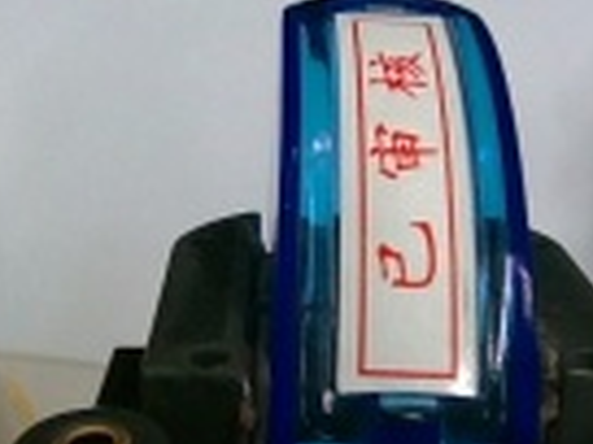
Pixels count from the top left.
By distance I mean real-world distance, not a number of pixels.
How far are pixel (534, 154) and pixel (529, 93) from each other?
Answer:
1.4 inches
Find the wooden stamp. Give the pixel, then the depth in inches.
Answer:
Not in view
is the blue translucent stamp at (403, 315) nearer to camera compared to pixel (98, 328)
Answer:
Yes
